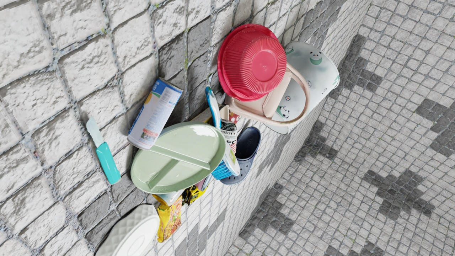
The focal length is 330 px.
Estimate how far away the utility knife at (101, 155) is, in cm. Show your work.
Opposite edges: (89, 119), (116, 183)
Actual size across the view ≈ 12.6 cm
Size in pixels = √((116 − 89)² + (183 − 119)²) = 69 px
Distance = focal length × actual size / size in pixels = 330 × 12.6 / 69 = 60.3 cm
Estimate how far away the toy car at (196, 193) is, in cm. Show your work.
Opposite edges: (182, 205), (208, 184)
Actual size across the view ≈ 11.6 cm
Size in pixels = √((208 − 182)² + (205 − 184)²) = 33 px
Distance = focal length × actual size / size in pixels = 330 × 11.6 / 33 = 116.0 cm
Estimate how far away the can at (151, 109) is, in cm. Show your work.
Opposite edges: (171, 83), (136, 147)
Actual size across the view ≈ 13.9 cm
Size in pixels = √((171 − 136)² + (147 − 83)²) = 73 px
Distance = focal length × actual size / size in pixels = 330 × 13.9 / 73 = 62.8 cm
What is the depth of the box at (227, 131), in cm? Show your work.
Opposite edges: (228, 105), (232, 150)
Actual size across the view ≈ 12.2 cm
Size in pixels = √((232 − 228)² + (150 − 105)²) = 45 px
Distance = focal length × actual size / size in pixels = 330 × 12.2 / 45 = 89.5 cm
